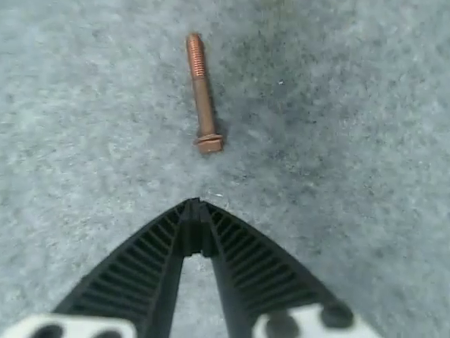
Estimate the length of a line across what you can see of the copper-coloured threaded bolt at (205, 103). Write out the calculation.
True span ≈ 7.7 cm
Opposite edges: (198, 33), (210, 153)
Apparent span = √((210 - 198)² + (153 - 33)²) = 121 px
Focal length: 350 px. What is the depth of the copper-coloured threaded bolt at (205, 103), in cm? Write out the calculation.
Distance from the camera = focal length · true span / apparent span = 350 · 7.7 / 121 = 22.3 cm
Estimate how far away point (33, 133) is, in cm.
23.5
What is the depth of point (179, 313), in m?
0.224
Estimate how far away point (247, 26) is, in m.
0.227
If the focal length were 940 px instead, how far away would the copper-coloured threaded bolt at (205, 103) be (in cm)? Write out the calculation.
Distance from the camera = focal length · true span / apparent span = 940 · 7.7 / 121 = 59.8 cm
